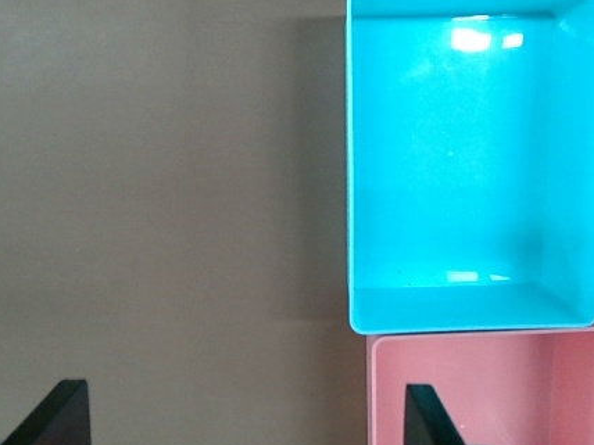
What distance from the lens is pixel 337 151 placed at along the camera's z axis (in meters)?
0.577

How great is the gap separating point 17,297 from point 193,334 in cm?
20.3

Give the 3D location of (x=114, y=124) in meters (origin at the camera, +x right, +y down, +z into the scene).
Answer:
(-0.195, -0.105, 0.565)

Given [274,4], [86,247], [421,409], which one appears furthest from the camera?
[86,247]

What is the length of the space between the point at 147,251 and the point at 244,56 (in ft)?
0.780

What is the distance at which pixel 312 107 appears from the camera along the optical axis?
56.7 cm

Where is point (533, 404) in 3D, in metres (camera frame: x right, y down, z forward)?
(0.278, 0.213, 0.640)

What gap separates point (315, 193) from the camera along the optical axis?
0.586 metres

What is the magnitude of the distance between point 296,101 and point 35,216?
312 millimetres

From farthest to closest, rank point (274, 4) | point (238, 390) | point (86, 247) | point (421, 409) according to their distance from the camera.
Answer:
point (238, 390)
point (86, 247)
point (274, 4)
point (421, 409)

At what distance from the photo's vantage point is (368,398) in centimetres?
62.9

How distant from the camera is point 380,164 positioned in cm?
58.2

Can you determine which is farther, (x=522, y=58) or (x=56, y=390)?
(x=522, y=58)

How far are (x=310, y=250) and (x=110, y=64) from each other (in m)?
0.291

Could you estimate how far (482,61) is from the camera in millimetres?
562

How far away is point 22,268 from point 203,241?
8.08 inches

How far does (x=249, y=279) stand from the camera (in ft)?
1.983

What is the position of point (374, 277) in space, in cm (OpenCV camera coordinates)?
(8.6, 6.2, 60.8)

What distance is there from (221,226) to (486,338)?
328 mm

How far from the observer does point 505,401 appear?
639 millimetres

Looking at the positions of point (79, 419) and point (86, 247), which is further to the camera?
point (86, 247)

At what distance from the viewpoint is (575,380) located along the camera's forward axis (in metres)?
0.595

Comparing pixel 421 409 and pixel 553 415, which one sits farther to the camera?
pixel 553 415
